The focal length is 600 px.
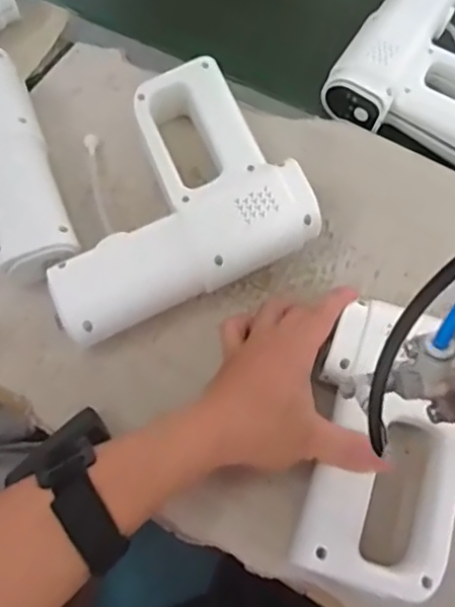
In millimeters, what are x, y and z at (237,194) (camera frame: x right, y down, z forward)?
(7, -88, 454)

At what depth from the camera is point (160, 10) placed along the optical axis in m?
0.75

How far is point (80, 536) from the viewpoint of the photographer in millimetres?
359

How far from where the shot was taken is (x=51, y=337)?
0.47 metres

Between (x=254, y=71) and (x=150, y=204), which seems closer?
(x=150, y=204)

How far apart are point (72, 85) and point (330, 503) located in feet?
1.38

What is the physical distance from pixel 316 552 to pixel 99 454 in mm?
143

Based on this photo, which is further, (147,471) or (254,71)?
(254,71)

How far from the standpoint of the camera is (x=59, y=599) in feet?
1.17

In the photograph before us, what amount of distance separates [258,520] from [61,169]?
1.075ft

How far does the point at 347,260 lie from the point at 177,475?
0.22 meters

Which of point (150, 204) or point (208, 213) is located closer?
point (208, 213)

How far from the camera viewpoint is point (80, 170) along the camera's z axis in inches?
20.21

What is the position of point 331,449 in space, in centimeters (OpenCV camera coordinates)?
(6.6, 8.9, 40.4)

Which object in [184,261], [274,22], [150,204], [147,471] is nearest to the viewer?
[147,471]

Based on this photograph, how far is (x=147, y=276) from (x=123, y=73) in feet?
0.79

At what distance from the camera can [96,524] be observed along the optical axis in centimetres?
36.6

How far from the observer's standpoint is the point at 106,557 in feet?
1.22

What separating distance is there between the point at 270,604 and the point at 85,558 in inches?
11.61

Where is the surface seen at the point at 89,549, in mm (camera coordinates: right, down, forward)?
(-80, 137, 364)

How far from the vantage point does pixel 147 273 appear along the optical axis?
17.12 inches

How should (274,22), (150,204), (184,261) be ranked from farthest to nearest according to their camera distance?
(274,22) → (150,204) → (184,261)

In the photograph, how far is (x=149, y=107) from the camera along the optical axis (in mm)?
489
